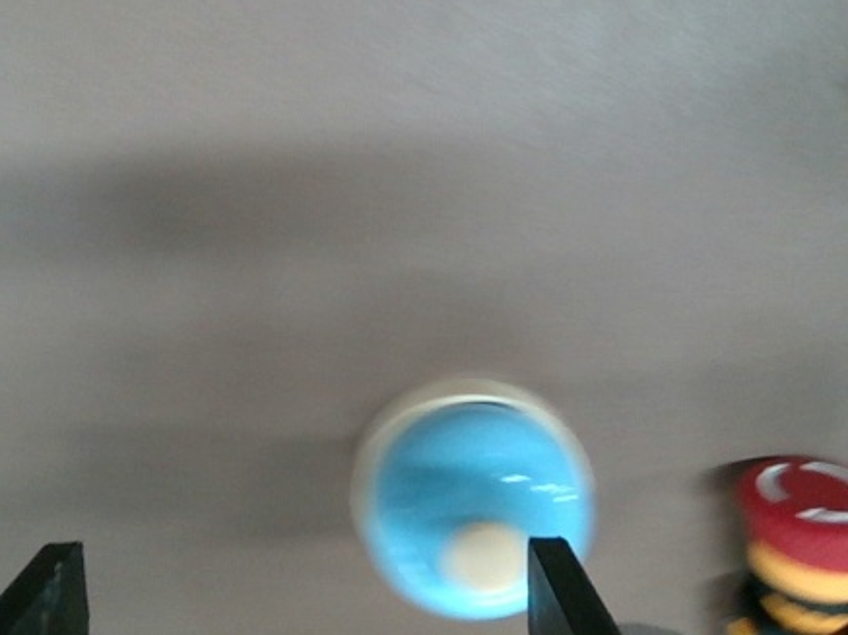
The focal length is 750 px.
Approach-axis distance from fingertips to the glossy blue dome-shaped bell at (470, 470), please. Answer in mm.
about 20 millimeters
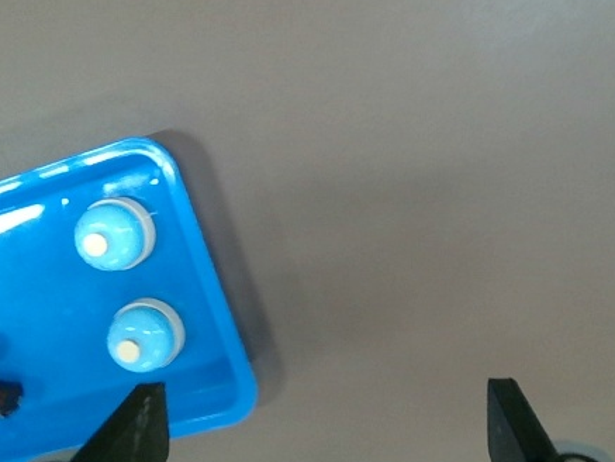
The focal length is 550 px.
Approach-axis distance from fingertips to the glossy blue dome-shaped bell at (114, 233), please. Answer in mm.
about 289 millimeters
